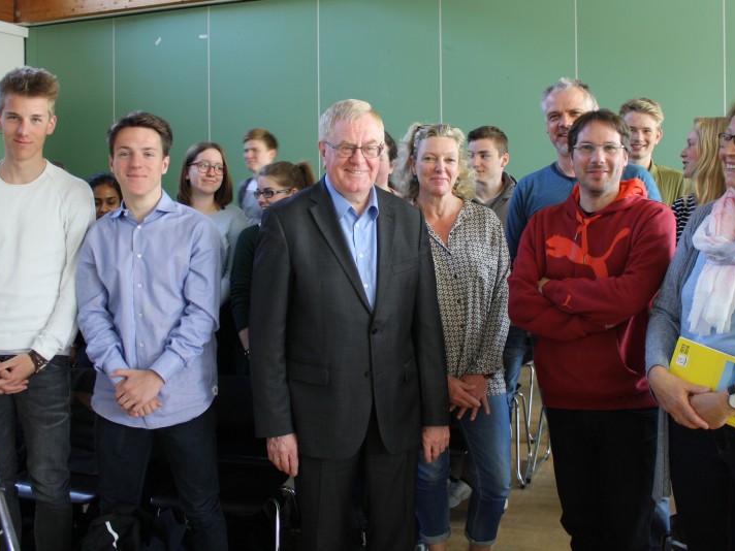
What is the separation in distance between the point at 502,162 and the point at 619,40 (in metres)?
2.63

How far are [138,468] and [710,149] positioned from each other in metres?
2.12

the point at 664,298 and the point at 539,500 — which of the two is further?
the point at 539,500

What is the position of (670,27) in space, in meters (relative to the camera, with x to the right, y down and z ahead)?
(2.24, -1.83, 5.46)

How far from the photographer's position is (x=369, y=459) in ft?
6.70

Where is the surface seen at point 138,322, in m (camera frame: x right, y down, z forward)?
(-0.67, 0.14, 2.14)

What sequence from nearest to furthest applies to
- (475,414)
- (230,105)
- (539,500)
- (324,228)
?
(324,228) < (475,414) < (539,500) < (230,105)

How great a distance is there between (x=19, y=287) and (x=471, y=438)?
58.3 inches

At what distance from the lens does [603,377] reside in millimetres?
2057

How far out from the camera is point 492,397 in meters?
2.35

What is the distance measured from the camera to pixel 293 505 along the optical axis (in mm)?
2860

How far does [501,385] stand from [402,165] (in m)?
0.82

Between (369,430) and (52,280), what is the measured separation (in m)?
1.08

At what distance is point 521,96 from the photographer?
19.7 ft

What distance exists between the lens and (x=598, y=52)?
18.6 ft

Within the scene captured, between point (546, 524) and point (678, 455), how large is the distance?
1367 mm

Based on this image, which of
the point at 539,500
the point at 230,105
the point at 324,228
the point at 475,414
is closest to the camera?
the point at 324,228

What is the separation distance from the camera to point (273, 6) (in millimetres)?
6889

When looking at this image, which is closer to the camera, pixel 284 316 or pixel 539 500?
pixel 284 316

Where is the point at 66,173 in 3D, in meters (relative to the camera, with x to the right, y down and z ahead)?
(-0.99, -0.33, 2.38)

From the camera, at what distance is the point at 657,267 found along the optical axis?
6.66 feet

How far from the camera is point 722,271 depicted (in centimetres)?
177

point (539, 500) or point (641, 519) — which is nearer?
point (641, 519)
